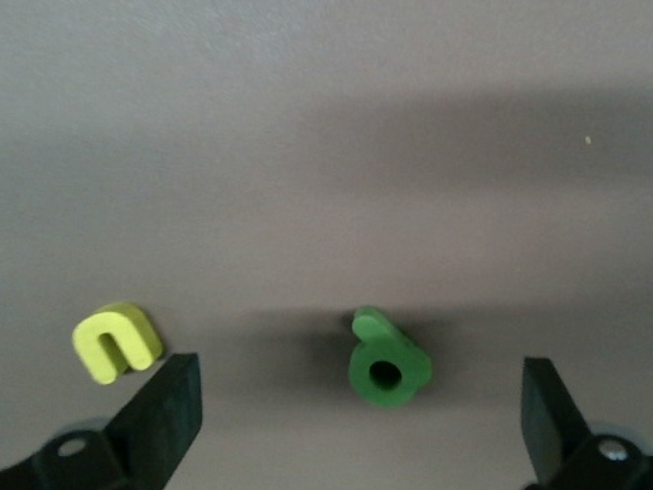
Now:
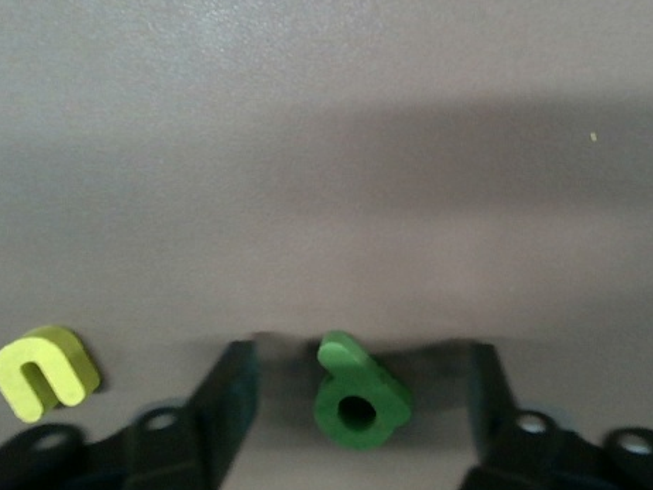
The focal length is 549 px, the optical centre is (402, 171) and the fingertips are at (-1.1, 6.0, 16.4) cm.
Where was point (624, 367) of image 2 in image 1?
[616, 333]
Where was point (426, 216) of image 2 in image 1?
[444, 203]
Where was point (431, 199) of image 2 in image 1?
[448, 187]
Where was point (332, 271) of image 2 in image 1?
[364, 254]
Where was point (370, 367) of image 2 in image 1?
[396, 336]
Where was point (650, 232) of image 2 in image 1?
[643, 212]
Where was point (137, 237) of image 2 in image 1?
[194, 226]
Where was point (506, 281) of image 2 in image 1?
[516, 258]
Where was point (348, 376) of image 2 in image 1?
[377, 344]
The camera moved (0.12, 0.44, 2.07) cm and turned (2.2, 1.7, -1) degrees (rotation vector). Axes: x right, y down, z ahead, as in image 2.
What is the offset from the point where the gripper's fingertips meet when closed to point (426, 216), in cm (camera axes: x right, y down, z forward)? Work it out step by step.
Same point in image 1: (444, 203)
Lens distortion: small
With the camera's turn undone = (444, 203) rotated by (-2.2, -1.7, 1) degrees = (427, 225)
Parallax in y = 225 - 216 = 9 px, too small to triangulate
Depth ≈ 15.0 cm
Right of the camera = (x - centre x) × depth / focal length = (426 - 402) × 15.0 / 549 = 0.7 cm
Down from the camera = (y - centre y) × depth / focal length = (216 - 171) × 15.0 / 549 = 1.2 cm
From the fingertips = (right, down, depth) - fingertips = (0.7, 1.2, 15.0) - (-1.1, 6.0, 16.4) = (1.8, -4.8, -1.4) cm
Between the fingers? no
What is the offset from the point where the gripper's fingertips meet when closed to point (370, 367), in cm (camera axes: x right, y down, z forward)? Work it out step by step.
Same point in image 1: (396, 336)
Lens distortion: small
With the camera's turn undone = (396, 336) rotated by (-2.2, -1.7, 1) degrees = (376, 359)
Parallax in y = 359 - 367 = -8 px, too small to triangulate
Depth ≈ 15.3 cm
Right of the camera = (x - centre x) × depth / focal length = (370 - 402) × 15.3 / 549 = -0.9 cm
Down from the camera = (y - centre y) × depth / focal length = (367 - 171) × 15.3 / 549 = 5.5 cm
From the fingertips = (right, down, depth) - fingertips = (-0.9, 5.5, 15.3) - (-1.1, 6.0, 16.4) = (0.2, -0.5, -1.1) cm
Between the fingers? yes
